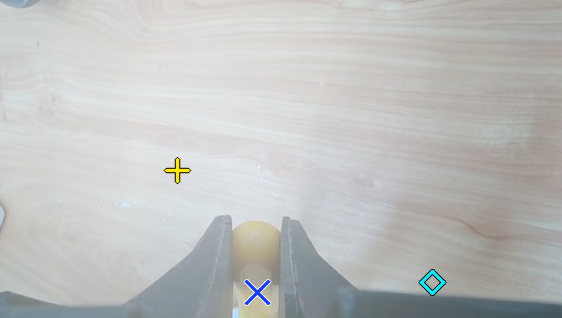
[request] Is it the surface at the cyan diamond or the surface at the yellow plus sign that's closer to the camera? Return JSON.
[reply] {"value": "surface at the cyan diamond"}
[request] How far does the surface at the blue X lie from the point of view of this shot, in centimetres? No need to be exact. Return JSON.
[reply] {"value_cm": 12}
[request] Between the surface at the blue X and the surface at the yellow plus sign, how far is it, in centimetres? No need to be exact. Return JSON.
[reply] {"value_cm": 17}
